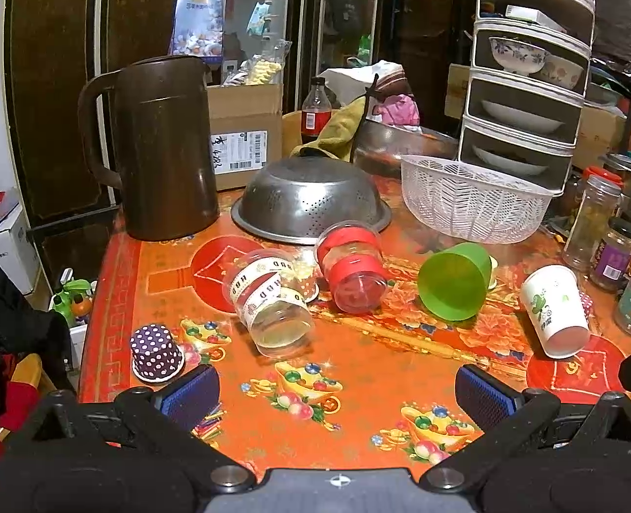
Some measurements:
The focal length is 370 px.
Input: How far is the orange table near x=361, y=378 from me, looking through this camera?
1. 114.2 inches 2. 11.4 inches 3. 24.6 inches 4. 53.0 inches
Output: 2. 11.4 inches
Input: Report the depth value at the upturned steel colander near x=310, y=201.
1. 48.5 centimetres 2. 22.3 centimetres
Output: 1. 48.5 centimetres
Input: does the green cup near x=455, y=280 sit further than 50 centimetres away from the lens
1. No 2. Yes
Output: 1. No
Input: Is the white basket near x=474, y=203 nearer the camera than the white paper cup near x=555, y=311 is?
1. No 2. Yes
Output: 1. No
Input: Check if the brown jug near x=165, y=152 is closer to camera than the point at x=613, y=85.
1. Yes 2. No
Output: 1. Yes
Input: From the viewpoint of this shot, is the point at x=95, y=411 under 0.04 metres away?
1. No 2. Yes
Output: 1. No
